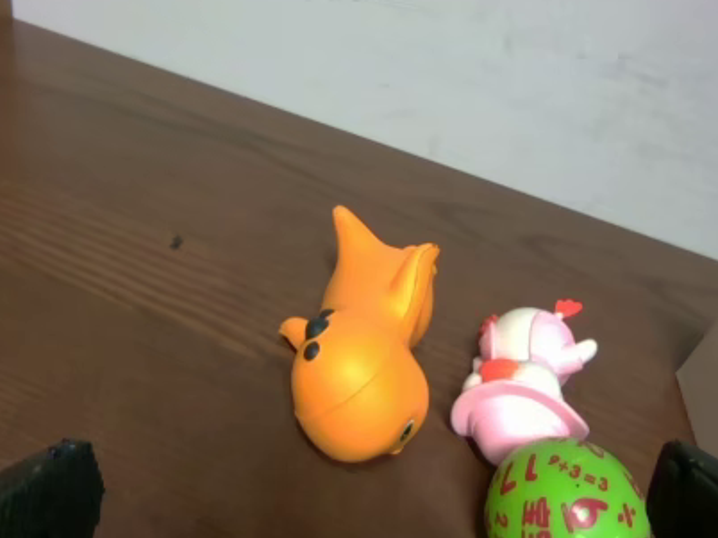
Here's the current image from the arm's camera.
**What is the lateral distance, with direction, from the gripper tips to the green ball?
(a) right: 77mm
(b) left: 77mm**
a

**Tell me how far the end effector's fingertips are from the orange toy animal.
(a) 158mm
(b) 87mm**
a

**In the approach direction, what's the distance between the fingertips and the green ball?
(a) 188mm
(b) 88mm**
b

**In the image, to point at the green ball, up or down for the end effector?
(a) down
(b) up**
a

